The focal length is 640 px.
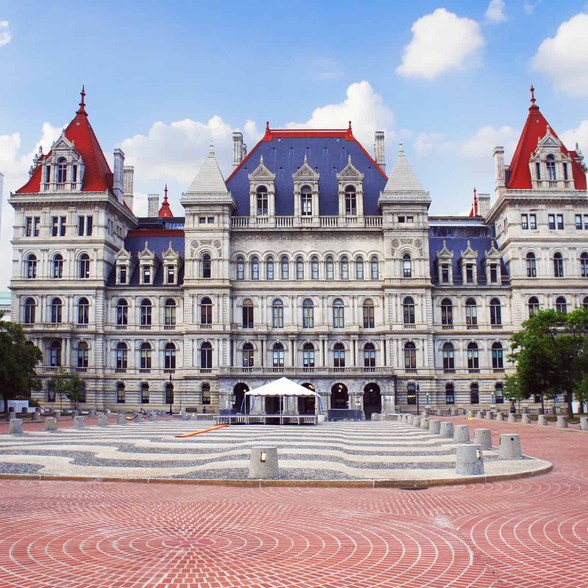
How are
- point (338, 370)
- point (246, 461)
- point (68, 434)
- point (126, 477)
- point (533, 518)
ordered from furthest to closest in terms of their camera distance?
point (338, 370), point (68, 434), point (246, 461), point (126, 477), point (533, 518)

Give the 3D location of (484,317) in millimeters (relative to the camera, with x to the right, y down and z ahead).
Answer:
(21107, 2592, 71562)

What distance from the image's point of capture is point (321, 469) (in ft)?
65.5

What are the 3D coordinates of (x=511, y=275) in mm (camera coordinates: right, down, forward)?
(24053, -2031, 71375)

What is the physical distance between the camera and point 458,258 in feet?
249

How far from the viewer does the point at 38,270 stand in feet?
235

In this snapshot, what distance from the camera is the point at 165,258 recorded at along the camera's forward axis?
241 ft

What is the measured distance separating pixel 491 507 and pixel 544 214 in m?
63.3

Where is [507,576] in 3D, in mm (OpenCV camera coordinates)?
(3082, 4068, 9289)

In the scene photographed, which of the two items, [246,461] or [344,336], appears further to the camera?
[344,336]

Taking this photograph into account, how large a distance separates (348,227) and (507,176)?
21.5m

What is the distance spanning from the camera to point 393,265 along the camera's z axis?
6988 cm

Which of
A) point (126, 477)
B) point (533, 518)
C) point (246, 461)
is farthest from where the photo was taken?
point (246, 461)

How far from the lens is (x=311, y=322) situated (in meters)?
70.8

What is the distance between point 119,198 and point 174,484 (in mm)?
65579

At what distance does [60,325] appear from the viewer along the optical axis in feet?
229

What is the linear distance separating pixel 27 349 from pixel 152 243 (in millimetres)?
24647

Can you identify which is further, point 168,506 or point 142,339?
point 142,339

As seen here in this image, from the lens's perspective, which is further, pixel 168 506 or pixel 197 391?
pixel 197 391

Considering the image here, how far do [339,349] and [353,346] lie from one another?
167 centimetres

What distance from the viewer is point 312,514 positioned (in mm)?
13508

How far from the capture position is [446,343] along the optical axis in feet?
234

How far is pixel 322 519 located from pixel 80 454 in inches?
568
